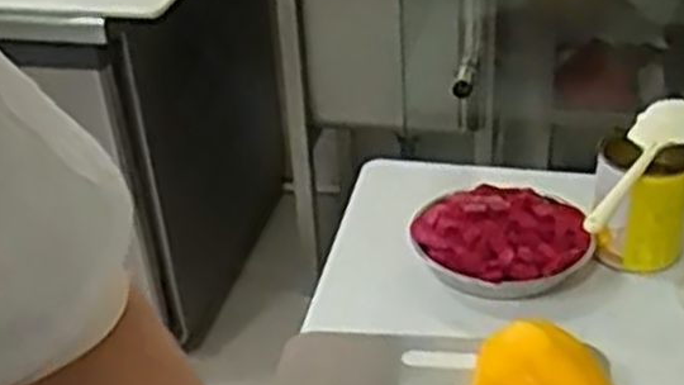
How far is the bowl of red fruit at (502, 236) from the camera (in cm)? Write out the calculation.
Edge pixels: (409, 230), (594, 244)
True size: about 19.1 cm
Size in pixels = sqrt((594 - 409)^2 + (244 - 230)^2) = 186 px
Focal length: about 1010 px
Distance = focal length * true size / size in pixels = 1010 * 19.1 / 186 = 103.7 cm
